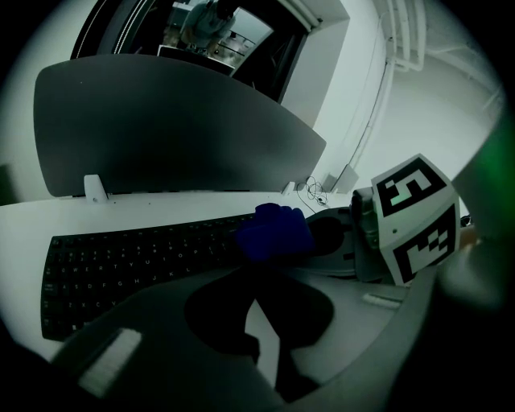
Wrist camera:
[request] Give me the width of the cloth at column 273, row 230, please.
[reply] Roughly 7.9 centimeters.
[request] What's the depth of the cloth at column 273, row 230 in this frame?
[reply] Maybe 12.1 centimeters.
